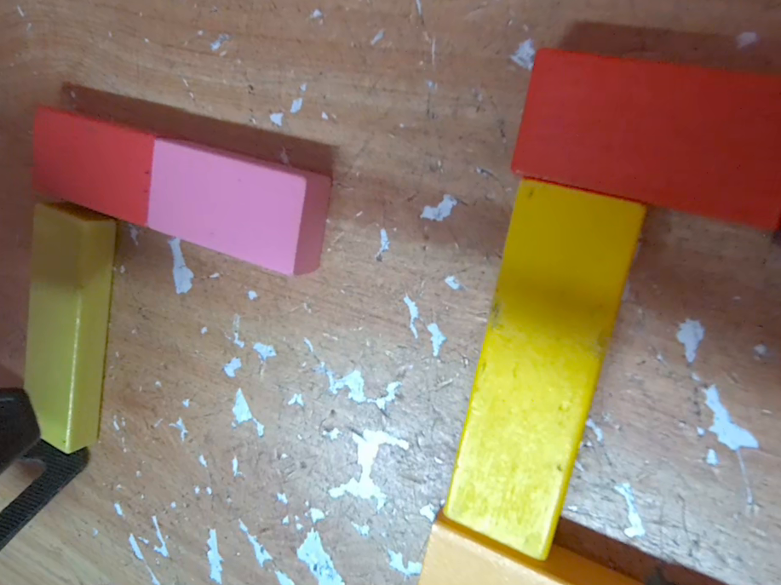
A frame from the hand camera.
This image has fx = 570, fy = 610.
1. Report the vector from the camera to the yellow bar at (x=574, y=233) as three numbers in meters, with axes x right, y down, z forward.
0.046, -0.013, 0.139
